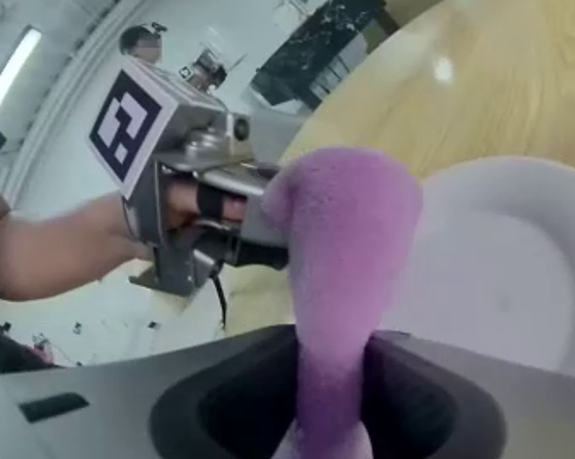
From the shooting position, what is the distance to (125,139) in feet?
0.448

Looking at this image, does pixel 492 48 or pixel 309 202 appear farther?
pixel 492 48

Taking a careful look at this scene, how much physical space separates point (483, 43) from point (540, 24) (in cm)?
5.5

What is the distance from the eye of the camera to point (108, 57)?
2515mm

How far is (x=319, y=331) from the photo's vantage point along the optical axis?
89mm

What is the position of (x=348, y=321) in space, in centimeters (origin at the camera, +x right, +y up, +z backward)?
(2.1, -3.3, -8.7)

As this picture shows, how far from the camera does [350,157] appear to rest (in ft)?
0.301

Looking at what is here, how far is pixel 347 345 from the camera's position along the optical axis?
88mm

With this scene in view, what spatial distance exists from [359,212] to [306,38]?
779mm

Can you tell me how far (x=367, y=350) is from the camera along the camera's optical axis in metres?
0.087

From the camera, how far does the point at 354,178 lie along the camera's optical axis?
90 millimetres

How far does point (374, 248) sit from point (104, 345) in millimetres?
4425

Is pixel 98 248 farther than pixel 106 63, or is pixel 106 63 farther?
pixel 106 63

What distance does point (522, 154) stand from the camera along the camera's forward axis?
0.330 ft

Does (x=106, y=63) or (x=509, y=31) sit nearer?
(x=509, y=31)

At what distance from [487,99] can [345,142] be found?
15.7 cm

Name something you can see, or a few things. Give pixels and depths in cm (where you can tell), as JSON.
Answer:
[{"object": "cloth", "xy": [343, 263], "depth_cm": 8.8}, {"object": "plate", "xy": [541, 280]}]

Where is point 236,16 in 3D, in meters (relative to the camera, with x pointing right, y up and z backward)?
(-0.725, 2.596, -2.595)
